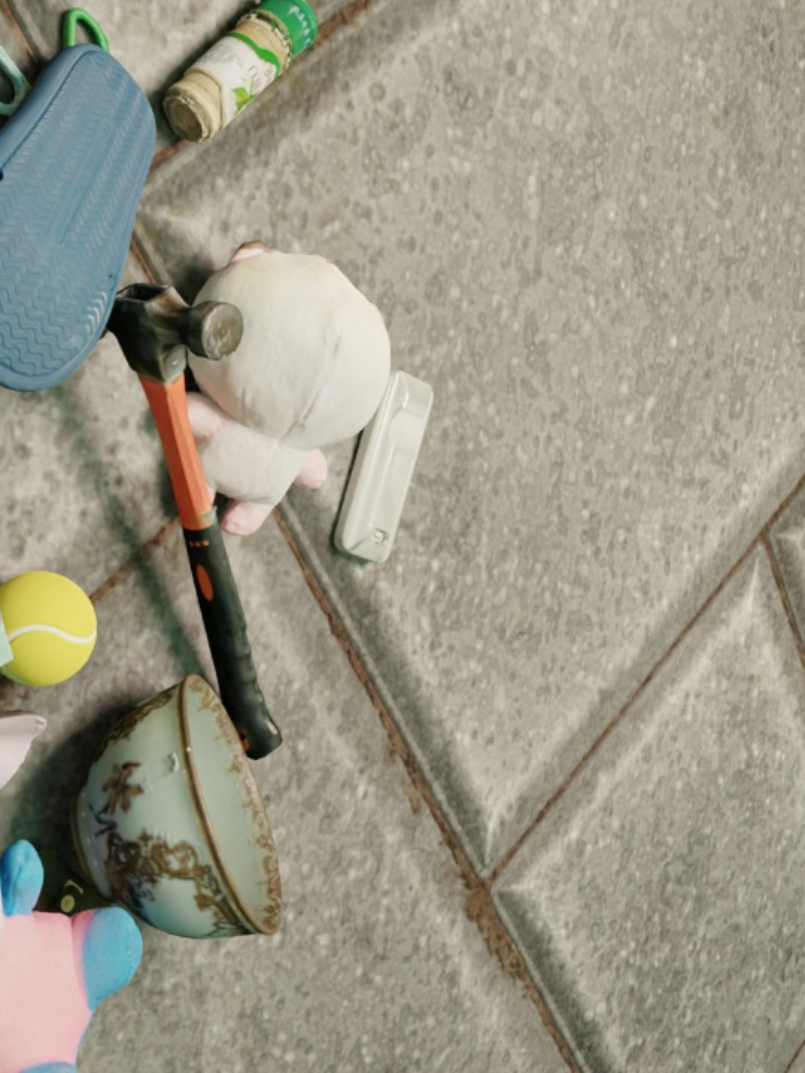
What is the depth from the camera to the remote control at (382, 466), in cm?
96.1
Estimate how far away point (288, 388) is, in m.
0.80
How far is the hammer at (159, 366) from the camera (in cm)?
82.3
